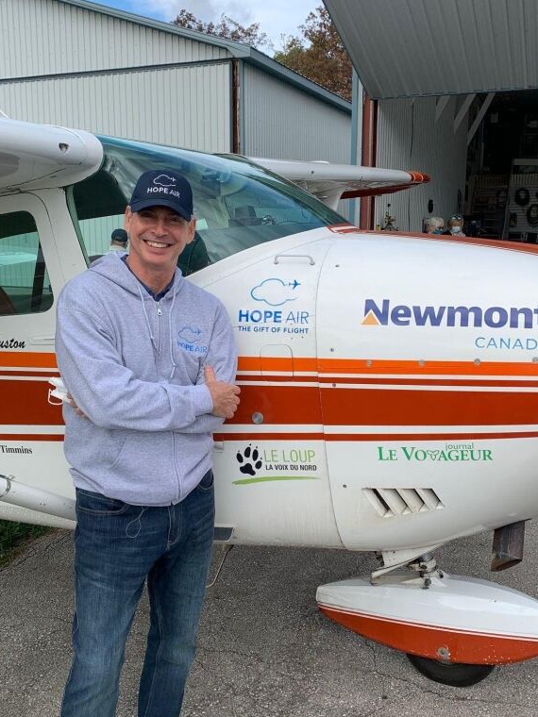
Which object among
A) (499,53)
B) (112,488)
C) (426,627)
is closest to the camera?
(112,488)

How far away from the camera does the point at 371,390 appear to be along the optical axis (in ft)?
7.14

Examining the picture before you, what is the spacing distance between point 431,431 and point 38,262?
4.96 ft

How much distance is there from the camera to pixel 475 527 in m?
2.33

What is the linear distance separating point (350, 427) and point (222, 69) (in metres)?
9.95

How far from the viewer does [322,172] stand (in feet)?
14.7

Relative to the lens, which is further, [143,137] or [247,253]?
[143,137]

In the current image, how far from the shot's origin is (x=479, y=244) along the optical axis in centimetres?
236

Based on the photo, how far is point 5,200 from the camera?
8.34 feet

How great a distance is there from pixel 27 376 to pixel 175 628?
1047 mm

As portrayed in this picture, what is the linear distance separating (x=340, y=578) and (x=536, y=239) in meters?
15.1

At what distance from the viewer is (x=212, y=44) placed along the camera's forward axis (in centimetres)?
1091

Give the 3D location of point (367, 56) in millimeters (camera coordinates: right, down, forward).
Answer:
(1135, -3488, 8115)

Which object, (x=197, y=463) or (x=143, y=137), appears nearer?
(x=197, y=463)

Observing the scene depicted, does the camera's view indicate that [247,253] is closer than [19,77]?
Yes

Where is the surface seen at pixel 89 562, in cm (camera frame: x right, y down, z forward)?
(-49, 55, 187)

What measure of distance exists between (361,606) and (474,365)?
1.13m

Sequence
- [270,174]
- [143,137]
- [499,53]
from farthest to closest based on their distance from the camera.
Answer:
[143,137]
[499,53]
[270,174]

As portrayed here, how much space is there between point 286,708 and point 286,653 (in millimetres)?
369

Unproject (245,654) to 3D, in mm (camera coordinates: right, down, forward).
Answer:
(-100, 1269, 2964)

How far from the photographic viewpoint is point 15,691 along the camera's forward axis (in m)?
2.71

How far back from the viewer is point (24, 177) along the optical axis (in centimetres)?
239

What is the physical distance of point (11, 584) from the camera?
11.8 ft
